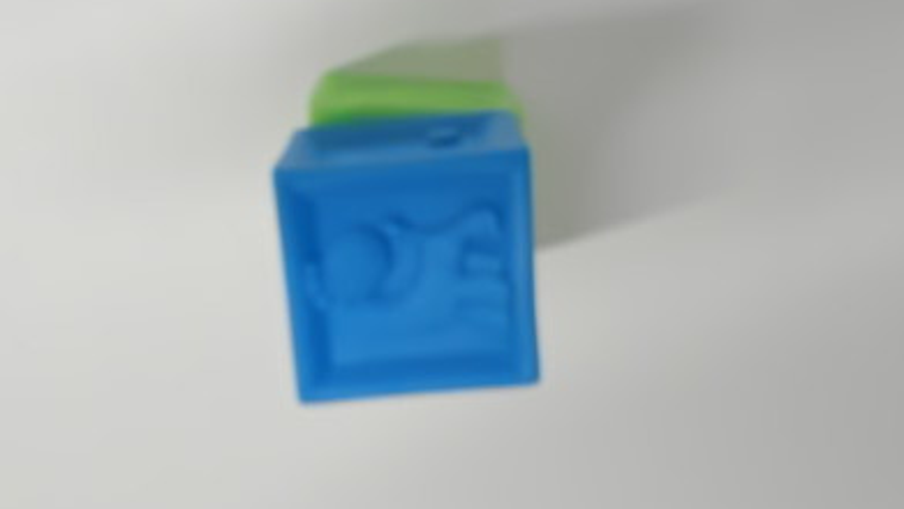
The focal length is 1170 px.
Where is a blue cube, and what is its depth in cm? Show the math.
Location: (405, 211)
Edge pixels: (284, 265), (533, 244)
Span in pixels = √((533 - 284)² + (265 - 244)²) = 250 px
Real span ≈ 5.3 cm
Depth = focal length · real span / span in pixels = 1170 · 5.3 / 250 = 24.8 cm
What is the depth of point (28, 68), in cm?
34.0
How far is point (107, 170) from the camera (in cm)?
34.8
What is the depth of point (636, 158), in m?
0.345
